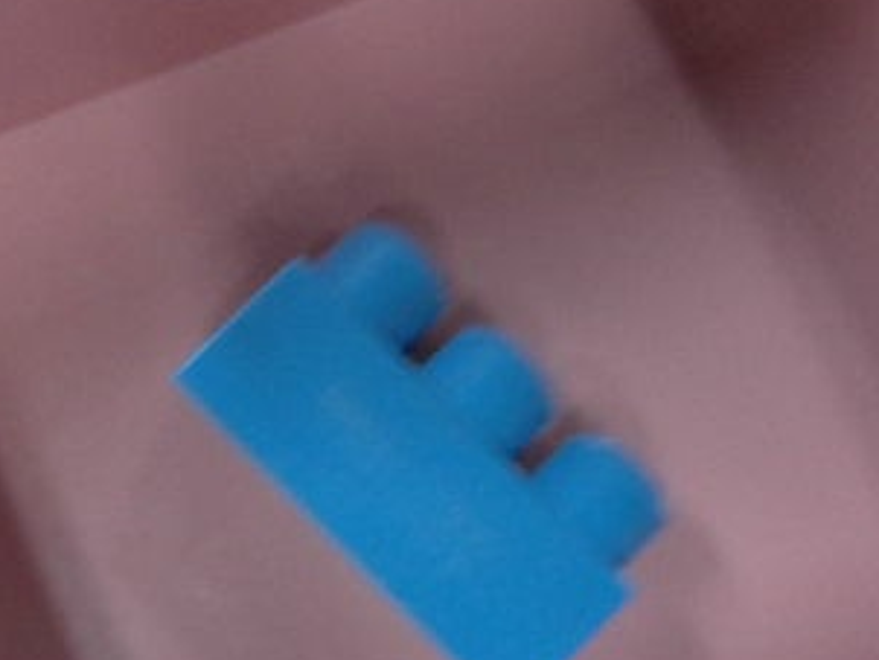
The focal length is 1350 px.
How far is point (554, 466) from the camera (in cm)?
27.7
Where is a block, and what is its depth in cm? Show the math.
Location: (397, 449)
Edge pixels: (267, 286), (605, 623)
Span in the image = √((605 − 267)² + (623 − 286)²) = 477 px
True span ≈ 9.6 cm
Distance from the camera = focal length × true span / span in the image = 1350 × 9.6 / 477 = 27.2 cm
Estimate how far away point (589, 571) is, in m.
0.271
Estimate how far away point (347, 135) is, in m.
0.318
